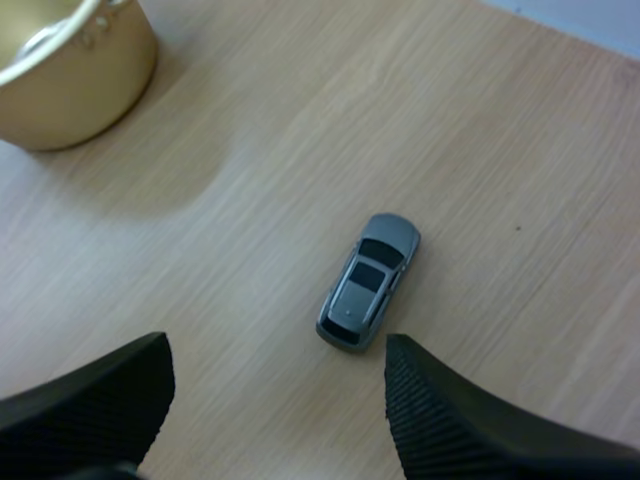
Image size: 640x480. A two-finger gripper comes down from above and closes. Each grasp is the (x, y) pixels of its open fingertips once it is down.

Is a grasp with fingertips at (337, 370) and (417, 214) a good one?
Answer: Yes

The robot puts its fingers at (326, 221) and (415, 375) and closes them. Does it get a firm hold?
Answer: Yes

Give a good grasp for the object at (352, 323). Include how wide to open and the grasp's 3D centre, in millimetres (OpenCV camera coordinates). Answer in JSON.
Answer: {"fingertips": [[327, 264], [418, 305]], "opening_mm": 48, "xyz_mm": [23, 19, 187]}

